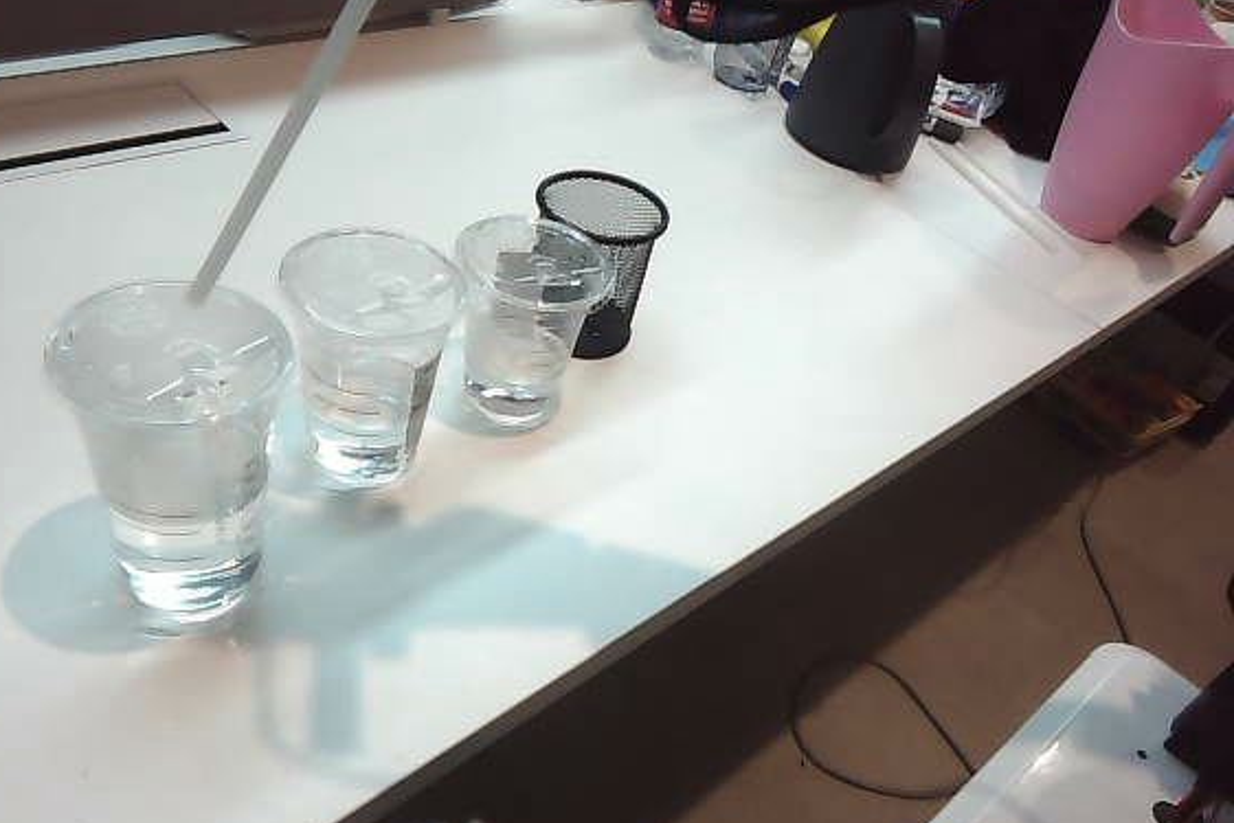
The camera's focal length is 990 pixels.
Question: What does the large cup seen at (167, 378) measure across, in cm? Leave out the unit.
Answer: 7.8

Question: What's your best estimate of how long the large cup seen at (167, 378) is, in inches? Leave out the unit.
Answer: 6.0

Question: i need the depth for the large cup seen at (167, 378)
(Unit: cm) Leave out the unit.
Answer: 40.5

